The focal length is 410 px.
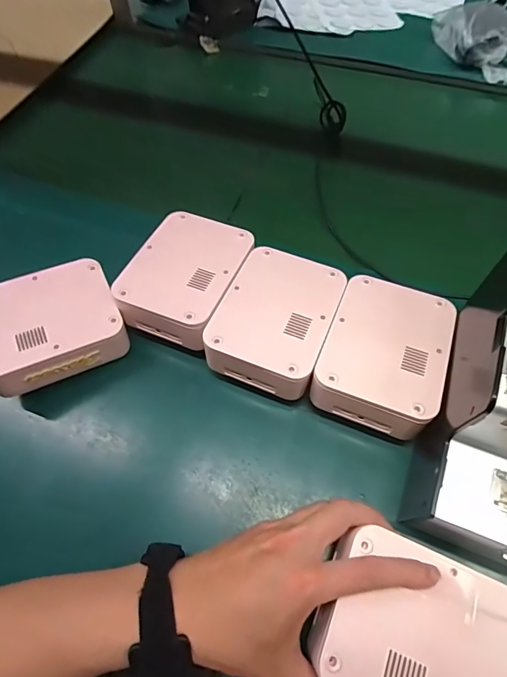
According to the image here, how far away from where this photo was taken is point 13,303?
375 mm

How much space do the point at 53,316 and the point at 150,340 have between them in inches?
3.54

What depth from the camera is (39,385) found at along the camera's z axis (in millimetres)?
381

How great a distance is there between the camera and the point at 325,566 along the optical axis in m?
0.255

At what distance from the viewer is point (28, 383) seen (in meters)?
0.370

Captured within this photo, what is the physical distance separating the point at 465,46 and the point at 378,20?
177mm

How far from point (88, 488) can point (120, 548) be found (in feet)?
0.192

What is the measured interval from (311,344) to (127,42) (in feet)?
2.367

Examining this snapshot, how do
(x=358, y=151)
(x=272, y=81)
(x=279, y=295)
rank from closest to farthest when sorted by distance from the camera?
(x=279, y=295) → (x=358, y=151) → (x=272, y=81)

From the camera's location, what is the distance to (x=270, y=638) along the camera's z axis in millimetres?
242

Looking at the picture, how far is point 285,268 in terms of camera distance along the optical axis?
0.393m

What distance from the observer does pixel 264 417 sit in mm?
382

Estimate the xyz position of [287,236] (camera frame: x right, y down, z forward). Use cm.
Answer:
(4.7, -14.1, 57.4)

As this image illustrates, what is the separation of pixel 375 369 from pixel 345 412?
0.145ft

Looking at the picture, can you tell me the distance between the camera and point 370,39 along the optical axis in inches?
26.77

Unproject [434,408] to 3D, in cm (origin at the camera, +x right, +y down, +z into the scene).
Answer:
(13.6, 5.3, 31.0)

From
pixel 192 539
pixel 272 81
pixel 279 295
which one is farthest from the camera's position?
pixel 272 81

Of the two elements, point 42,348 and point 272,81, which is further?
point 272,81

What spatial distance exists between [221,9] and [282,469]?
0.725 meters

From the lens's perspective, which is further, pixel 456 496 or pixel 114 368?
pixel 114 368

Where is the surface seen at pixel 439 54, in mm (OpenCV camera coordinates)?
(293, -447, 652)

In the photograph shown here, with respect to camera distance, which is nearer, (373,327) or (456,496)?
(456,496)

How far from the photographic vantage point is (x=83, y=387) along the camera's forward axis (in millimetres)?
401
